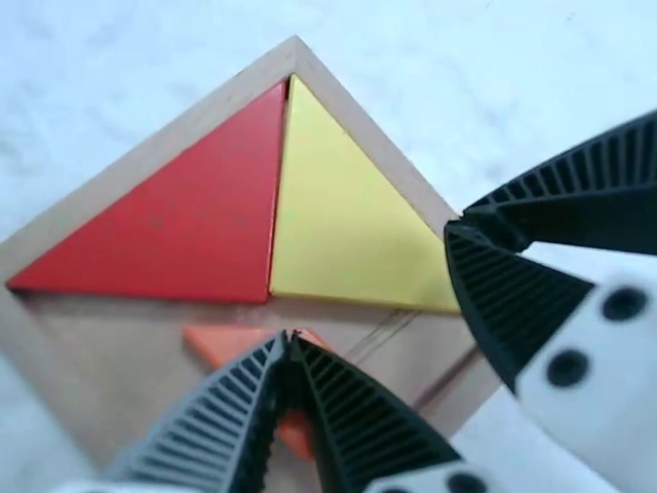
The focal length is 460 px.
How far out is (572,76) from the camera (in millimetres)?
154

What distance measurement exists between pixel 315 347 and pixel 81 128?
0.09 meters

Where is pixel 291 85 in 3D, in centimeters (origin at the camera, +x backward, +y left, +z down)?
(-14.5, 1.2, -5.1)

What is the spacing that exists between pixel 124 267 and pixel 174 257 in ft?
0.04

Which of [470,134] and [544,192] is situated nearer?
[544,192]

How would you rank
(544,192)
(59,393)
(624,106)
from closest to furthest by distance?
(544,192), (59,393), (624,106)

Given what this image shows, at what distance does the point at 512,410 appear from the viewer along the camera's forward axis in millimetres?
140

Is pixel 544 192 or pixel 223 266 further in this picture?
pixel 223 266

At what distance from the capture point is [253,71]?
0.473ft

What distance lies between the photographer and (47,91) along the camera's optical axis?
13.5cm

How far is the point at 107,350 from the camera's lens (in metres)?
0.13

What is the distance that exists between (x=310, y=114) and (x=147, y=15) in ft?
0.19

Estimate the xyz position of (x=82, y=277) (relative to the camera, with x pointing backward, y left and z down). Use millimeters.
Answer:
(-132, 70, 8)

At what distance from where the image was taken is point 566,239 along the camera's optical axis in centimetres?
10.7

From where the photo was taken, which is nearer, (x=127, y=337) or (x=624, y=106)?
(x=127, y=337)

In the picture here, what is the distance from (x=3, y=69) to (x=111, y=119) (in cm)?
3.4

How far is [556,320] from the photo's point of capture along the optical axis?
7.8 centimetres

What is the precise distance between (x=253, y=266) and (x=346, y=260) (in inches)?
1.10

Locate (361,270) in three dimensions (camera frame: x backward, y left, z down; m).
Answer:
(-0.141, -0.010, 0.007)

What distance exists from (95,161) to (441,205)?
10.4 centimetres

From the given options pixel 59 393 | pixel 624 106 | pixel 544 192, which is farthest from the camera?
pixel 624 106

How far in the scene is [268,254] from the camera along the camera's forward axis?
0.14 metres

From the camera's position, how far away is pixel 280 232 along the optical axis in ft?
0.45
